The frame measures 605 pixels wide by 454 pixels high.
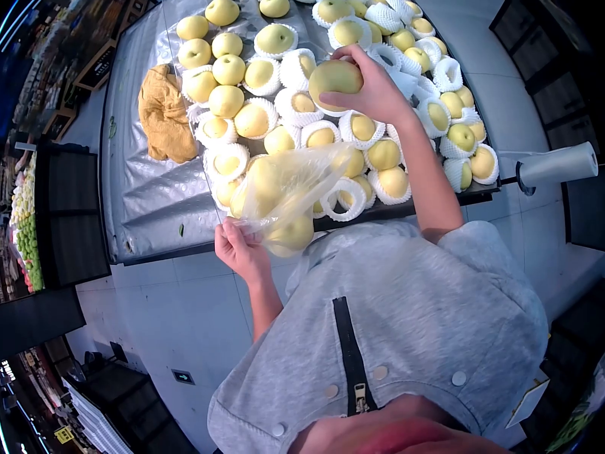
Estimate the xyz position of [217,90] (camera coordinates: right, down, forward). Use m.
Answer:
(-0.187, -0.313, 0.438)

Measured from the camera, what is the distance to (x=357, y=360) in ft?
0.651

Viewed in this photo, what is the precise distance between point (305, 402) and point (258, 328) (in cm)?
24.5

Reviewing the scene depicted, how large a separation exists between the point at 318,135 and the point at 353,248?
27.6 cm

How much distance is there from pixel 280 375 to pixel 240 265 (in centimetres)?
17.4

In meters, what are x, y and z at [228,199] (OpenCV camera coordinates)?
(-0.190, -0.072, 0.577)

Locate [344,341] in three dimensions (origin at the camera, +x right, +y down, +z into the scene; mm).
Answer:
(46, 119, 220)

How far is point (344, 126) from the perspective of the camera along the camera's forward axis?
49.6cm

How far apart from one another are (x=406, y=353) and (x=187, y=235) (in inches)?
29.10

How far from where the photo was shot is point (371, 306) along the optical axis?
260 millimetres

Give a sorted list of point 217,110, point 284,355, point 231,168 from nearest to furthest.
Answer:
point 284,355 → point 217,110 → point 231,168

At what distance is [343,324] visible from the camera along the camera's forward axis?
24.2 cm

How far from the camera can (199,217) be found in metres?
0.715

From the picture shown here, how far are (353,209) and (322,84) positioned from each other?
0.286m

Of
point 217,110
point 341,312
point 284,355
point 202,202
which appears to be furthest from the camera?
point 202,202

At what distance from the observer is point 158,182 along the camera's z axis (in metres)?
0.663

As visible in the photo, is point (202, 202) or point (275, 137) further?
point (202, 202)

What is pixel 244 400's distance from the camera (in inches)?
8.10

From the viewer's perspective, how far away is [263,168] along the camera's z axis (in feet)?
1.482

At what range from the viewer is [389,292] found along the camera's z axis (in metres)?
0.263

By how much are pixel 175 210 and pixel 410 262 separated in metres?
0.741

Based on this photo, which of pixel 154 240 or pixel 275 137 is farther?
pixel 154 240
